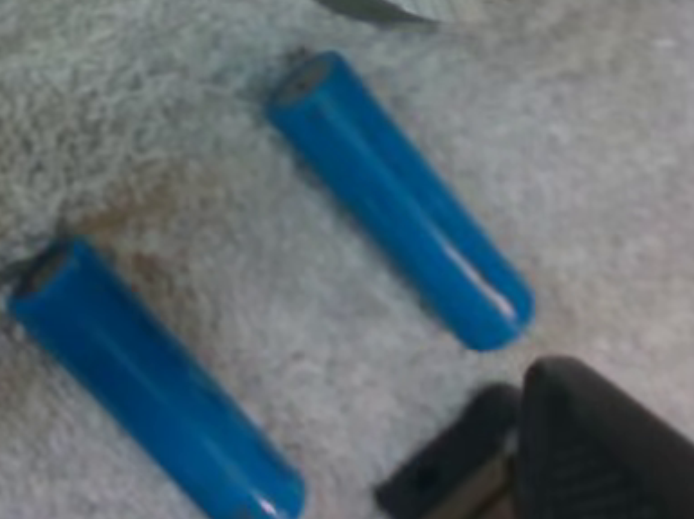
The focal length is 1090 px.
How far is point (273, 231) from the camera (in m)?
0.212
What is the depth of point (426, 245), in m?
0.206
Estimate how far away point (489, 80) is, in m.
0.224
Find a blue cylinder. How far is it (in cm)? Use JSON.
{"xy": [71, 301], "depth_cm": 18.6}
